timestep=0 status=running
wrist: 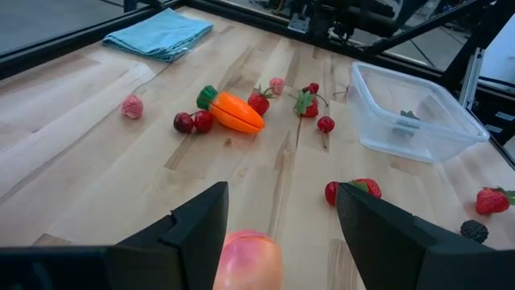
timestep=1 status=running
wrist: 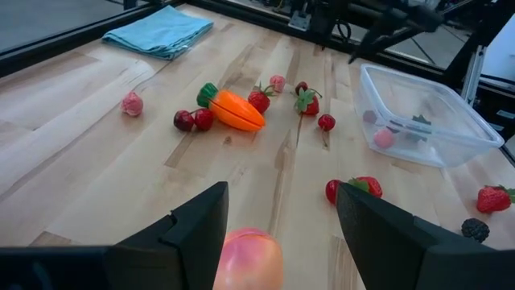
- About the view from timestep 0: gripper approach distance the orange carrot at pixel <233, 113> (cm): 23.5
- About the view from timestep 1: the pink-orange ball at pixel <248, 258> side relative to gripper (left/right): left
